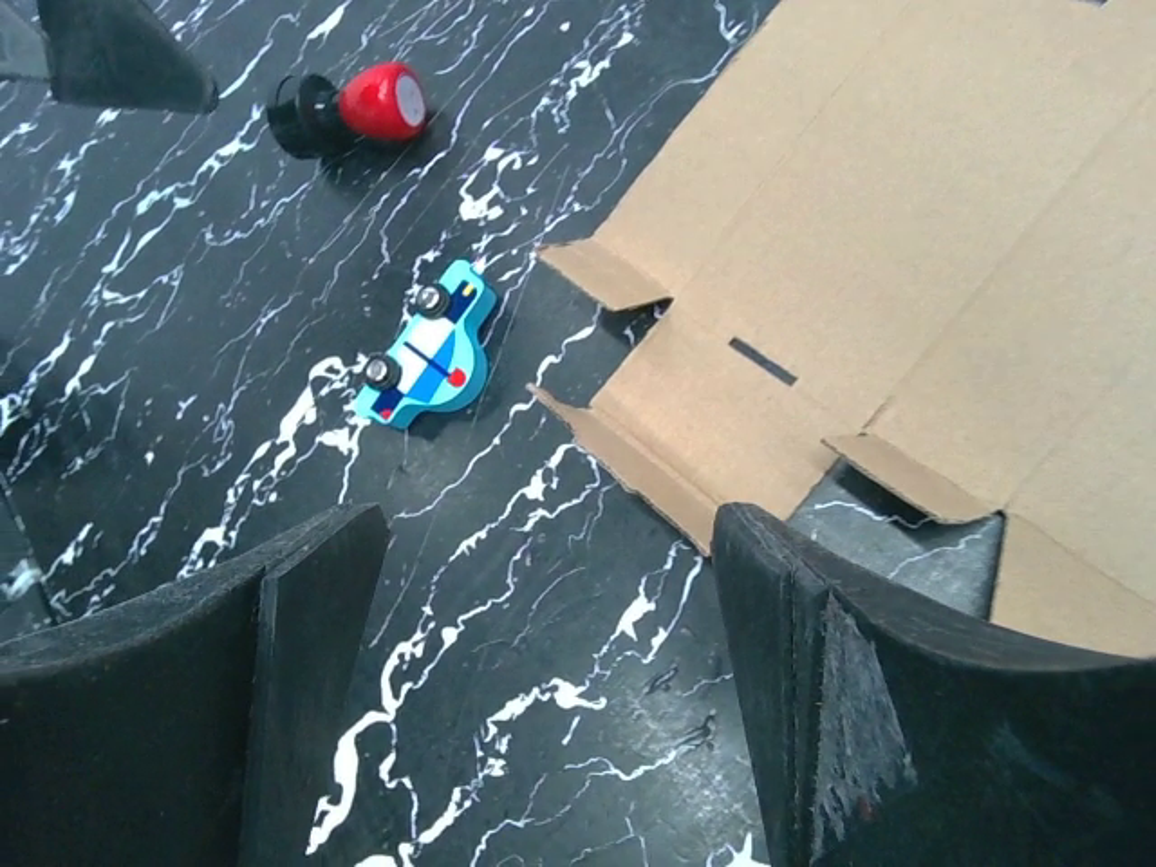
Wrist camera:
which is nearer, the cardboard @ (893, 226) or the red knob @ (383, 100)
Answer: the cardboard
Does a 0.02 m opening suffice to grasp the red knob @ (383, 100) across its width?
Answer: no
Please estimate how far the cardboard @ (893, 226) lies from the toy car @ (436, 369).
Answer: 0.188 m
